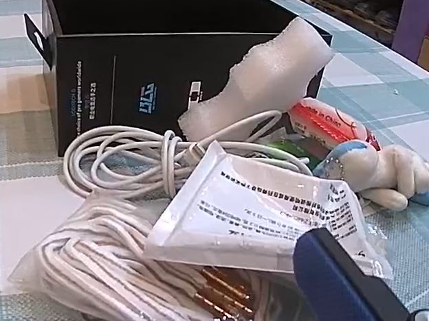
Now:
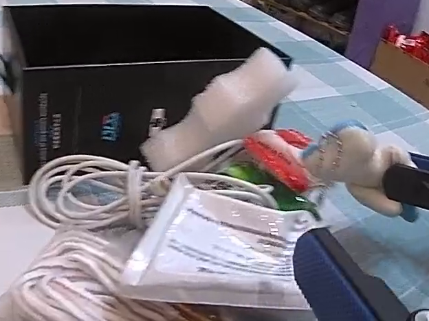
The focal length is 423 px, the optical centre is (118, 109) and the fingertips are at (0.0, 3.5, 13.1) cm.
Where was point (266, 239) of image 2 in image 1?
[301, 206]
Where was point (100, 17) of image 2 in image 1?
out of view
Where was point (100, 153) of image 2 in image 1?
[136, 124]
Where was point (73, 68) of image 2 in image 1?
[108, 36]
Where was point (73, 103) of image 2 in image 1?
[109, 73]
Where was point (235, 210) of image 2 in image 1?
[270, 176]
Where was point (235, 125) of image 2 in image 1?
[271, 95]
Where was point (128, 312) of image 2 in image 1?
[154, 279]
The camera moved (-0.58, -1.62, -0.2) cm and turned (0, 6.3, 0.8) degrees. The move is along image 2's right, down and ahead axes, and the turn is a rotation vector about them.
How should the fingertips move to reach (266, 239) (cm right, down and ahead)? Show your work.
In image 1: (301, 206)
Lens distortion: too large to triangulate
Estimated depth: about 15.9 cm
Right of the camera: about 6.0 cm
Down from the camera: about 5.3 cm
From the fingertips = (right, down, depth) - fingertips = (6.0, 5.3, 15.9) - (0.0, 3.5, 13.1) = (6.0, 1.8, 2.8) cm
Is that point where the fingertips would close? no
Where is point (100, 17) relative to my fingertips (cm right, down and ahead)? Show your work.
In image 1: out of view, so can't triangulate
Estimated depth: about 32.8 cm
Right of the camera: about -1.4 cm
Down from the camera: about -7.3 cm
From the fingertips = (right, down, depth) - fingertips = (-1.4, -7.3, 32.8) - (0.0, 3.5, 13.1) = (-1.4, -10.8, 19.7) cm
Is that point where the fingertips would close? no
